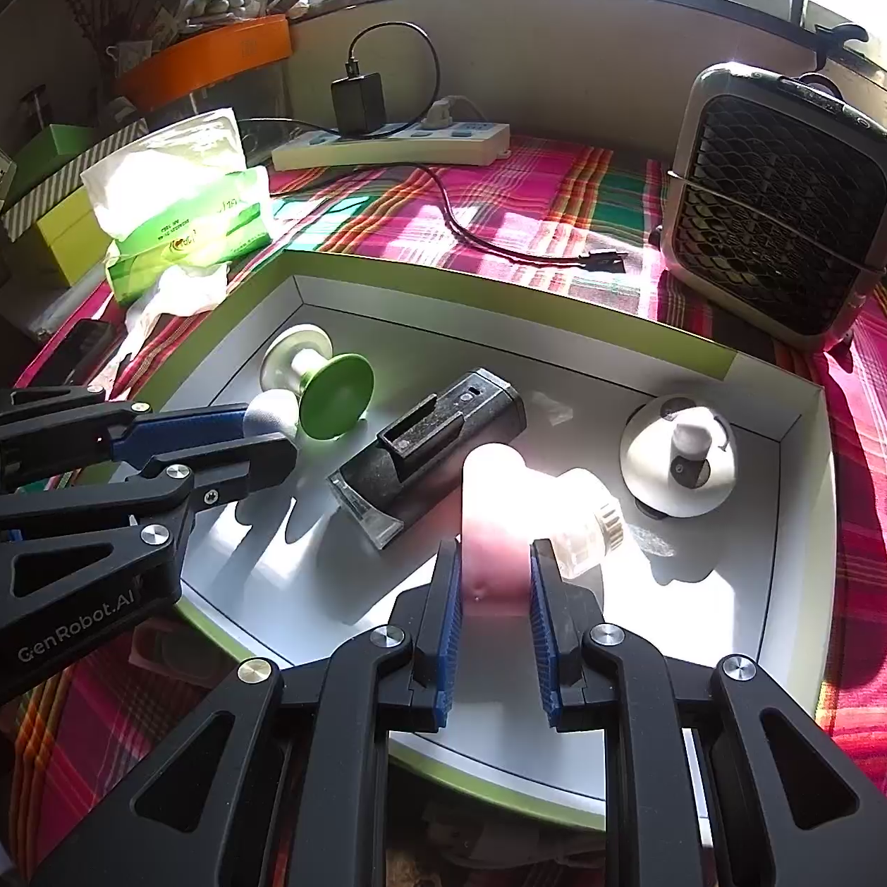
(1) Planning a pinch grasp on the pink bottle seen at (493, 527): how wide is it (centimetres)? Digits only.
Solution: 1.7
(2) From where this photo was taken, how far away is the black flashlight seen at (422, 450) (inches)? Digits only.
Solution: 4.9
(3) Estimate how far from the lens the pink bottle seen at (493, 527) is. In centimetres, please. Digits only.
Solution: 11.0
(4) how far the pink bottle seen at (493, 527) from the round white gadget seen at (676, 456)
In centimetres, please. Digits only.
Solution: 6.2
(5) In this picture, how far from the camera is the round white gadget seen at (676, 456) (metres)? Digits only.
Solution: 0.127
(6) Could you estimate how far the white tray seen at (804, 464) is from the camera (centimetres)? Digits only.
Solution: 12.4
